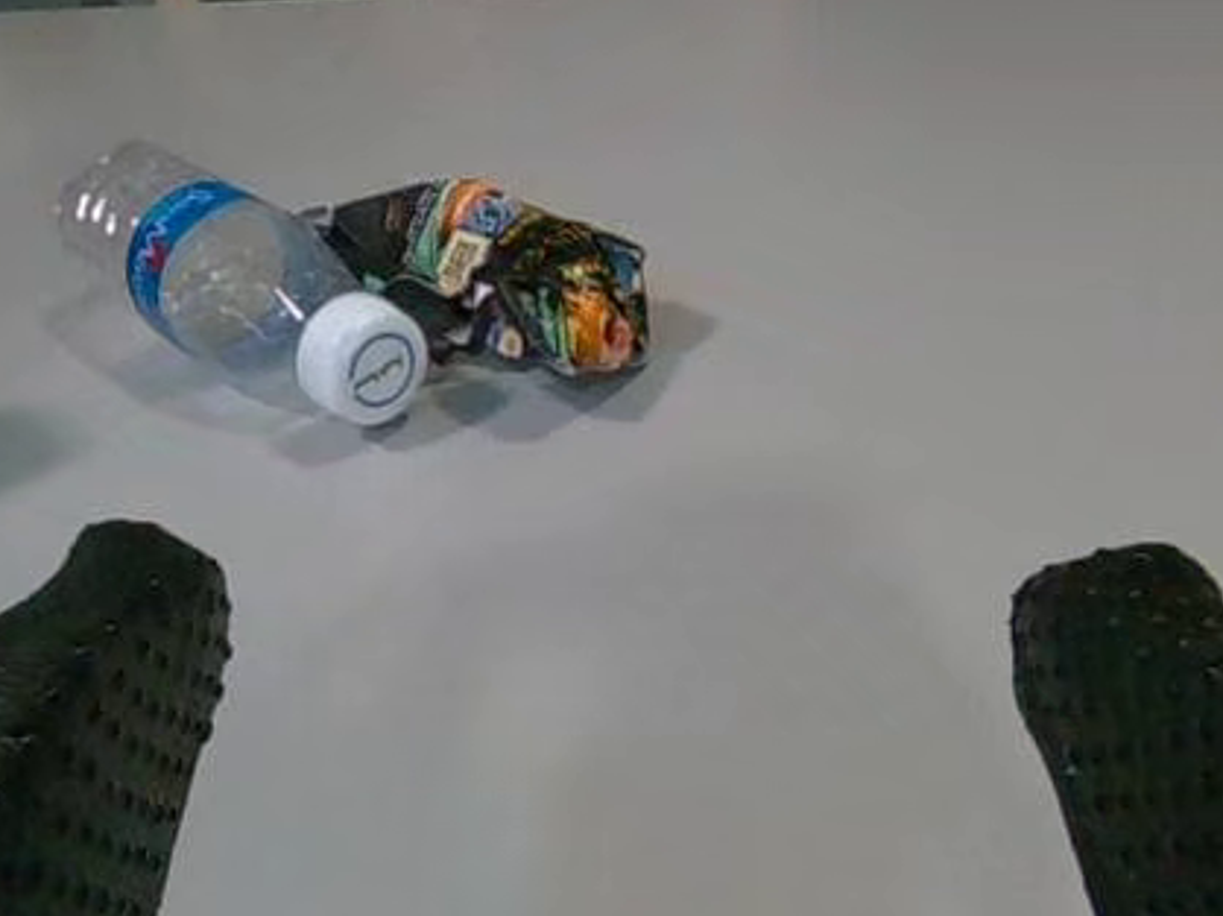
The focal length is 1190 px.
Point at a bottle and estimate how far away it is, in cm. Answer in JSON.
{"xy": [235, 279], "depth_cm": 31.2}
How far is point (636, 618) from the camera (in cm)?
23.0
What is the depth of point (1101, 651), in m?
0.086
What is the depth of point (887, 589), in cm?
22.4
